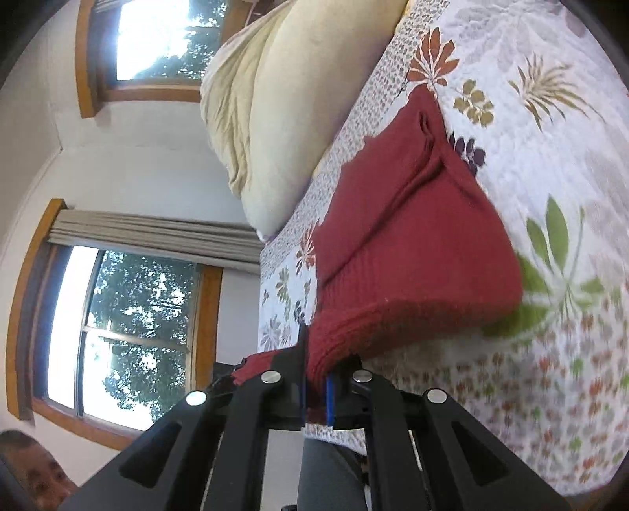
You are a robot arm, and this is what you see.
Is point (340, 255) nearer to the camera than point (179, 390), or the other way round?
point (340, 255)

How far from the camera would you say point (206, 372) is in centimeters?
136

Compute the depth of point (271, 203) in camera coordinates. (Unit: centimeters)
92

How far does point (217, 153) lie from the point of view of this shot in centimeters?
95

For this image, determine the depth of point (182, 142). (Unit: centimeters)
177

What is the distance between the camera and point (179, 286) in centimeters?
156

